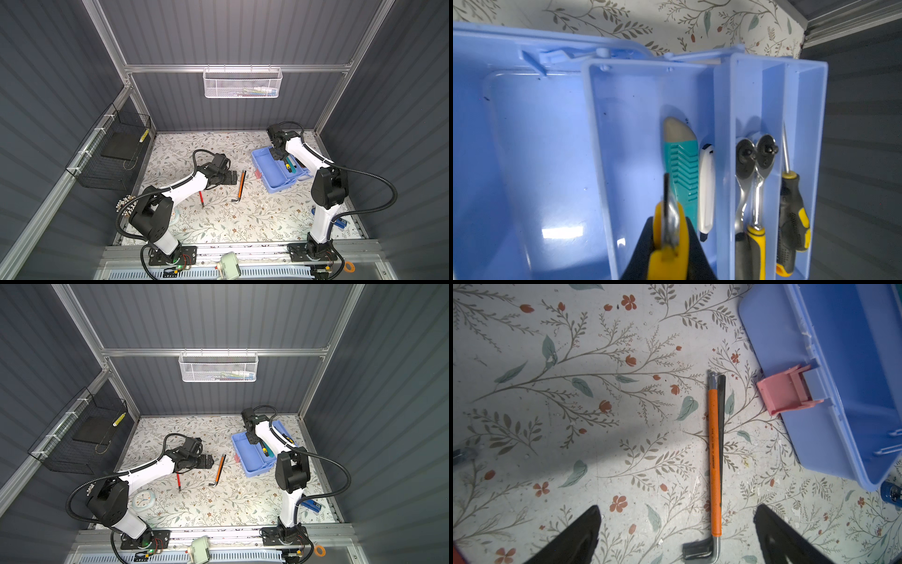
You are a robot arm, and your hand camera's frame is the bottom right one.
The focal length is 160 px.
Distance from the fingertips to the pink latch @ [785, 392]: 18.9 cm.
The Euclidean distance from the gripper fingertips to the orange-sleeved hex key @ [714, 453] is 10.1 cm.
